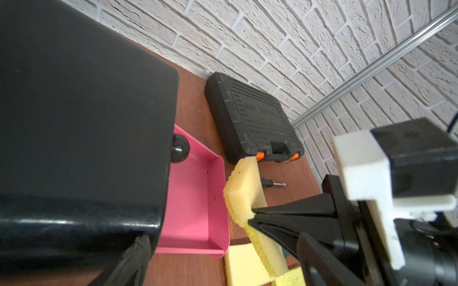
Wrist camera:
Prompt: Does the end effector have to travel left to line up with the screwdriver? Answer yes or no.
Response: No

Prompt: The pale yellow sponge at 244,194, left or right of the fingertips, and how much? Tell me briefly.
Response: Close to 0.8in to the right.

Prompt: Moving forward 5.5in along where it's aimed, does the hand stay short of the screwdriver? Answer yes or no.
Response: Yes

Prompt: The pale yellow sponge at 244,194 is how far from the camera? Tell me briefly.
Response: Depth: 6.7in.

